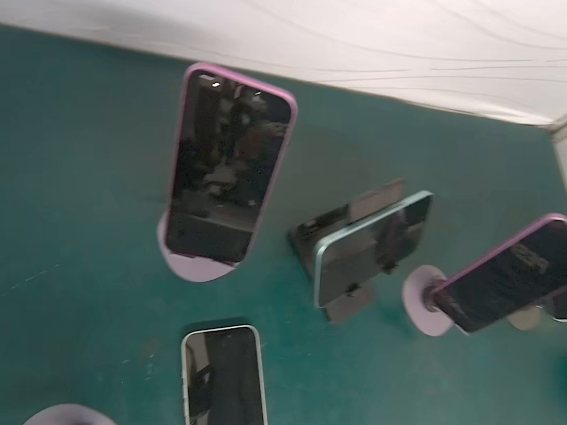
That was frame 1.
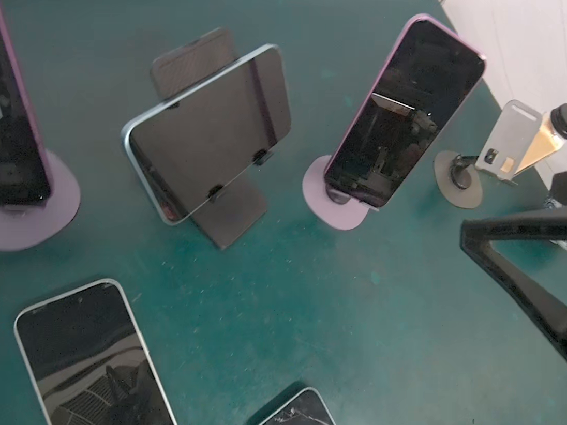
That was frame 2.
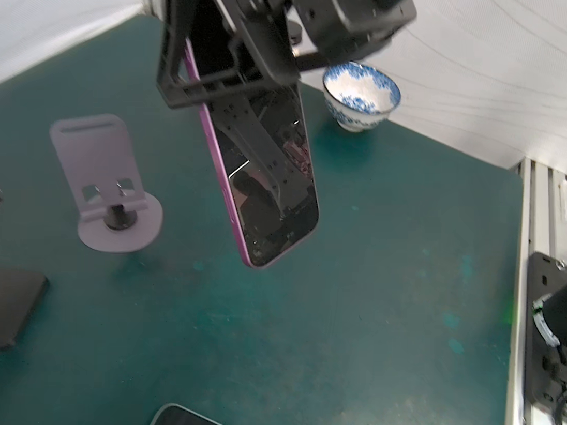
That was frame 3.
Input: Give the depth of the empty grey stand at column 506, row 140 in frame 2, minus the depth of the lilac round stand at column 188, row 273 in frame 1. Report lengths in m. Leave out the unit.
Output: 0.066
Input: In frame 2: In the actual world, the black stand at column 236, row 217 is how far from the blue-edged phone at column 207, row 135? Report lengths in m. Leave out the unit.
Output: 0.099
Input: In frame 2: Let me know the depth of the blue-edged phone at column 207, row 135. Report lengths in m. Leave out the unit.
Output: 0.249
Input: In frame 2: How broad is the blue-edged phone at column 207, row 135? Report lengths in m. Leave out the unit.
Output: 0.071
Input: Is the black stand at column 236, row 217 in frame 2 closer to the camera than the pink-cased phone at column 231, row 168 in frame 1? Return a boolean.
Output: false
